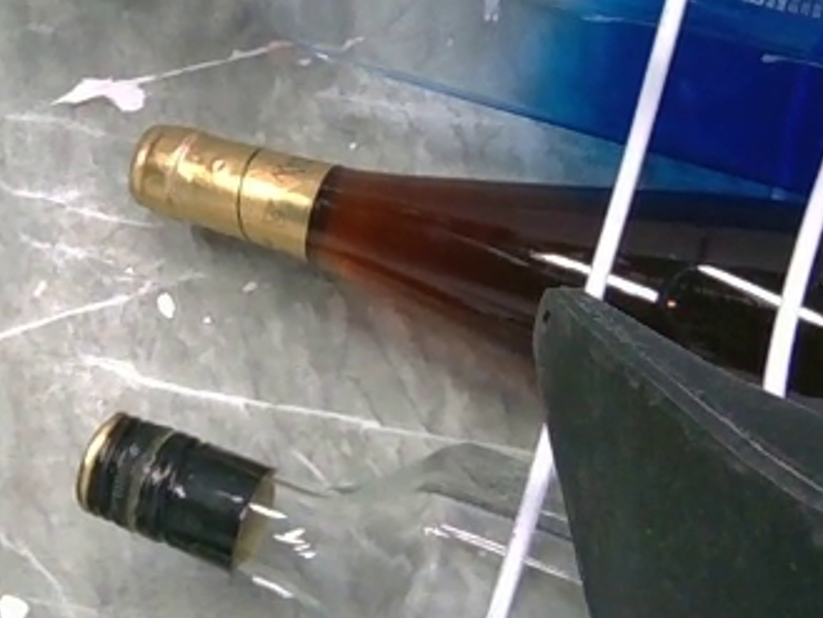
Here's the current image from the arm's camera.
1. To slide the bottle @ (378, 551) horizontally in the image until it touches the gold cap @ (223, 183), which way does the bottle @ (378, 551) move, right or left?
left
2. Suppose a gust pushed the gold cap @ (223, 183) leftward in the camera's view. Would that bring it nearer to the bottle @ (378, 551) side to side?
no
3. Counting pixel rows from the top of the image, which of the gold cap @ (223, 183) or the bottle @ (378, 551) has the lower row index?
the gold cap
